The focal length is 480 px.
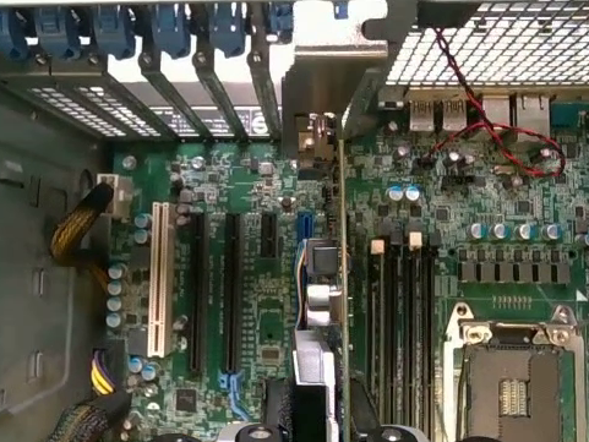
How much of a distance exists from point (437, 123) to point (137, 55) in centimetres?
17.0

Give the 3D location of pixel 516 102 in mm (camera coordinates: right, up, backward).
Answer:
(115, 62, -253)

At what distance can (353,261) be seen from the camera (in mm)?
279

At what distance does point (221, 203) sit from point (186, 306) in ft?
0.207

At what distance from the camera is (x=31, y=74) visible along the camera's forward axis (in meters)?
0.177

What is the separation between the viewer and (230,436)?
110 mm

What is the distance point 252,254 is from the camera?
28.1 cm

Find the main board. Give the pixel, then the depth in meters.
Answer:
[255,320], 0.278 meters

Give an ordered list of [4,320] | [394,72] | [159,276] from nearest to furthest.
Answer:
[4,320], [394,72], [159,276]

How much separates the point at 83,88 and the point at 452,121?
188mm

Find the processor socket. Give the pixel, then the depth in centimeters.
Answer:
(512, 374), 26.9 centimeters

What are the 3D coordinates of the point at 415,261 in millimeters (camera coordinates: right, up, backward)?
(68, -23, -272)

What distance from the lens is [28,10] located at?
166 millimetres

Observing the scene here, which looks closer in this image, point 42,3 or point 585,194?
point 42,3

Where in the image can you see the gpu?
(321, 289)

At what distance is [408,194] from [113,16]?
0.177 metres

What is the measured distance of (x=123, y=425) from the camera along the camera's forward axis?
10.64 inches

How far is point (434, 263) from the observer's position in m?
0.272

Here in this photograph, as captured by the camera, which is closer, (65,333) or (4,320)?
(4,320)

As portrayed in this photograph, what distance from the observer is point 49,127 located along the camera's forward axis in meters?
0.229
